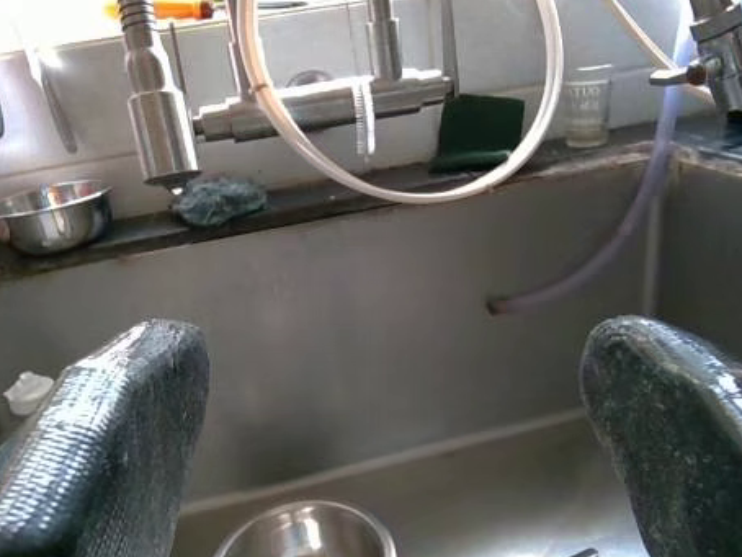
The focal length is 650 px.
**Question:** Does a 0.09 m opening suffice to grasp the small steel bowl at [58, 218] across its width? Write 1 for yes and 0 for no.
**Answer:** 1

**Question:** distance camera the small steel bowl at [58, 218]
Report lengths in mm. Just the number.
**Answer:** 429

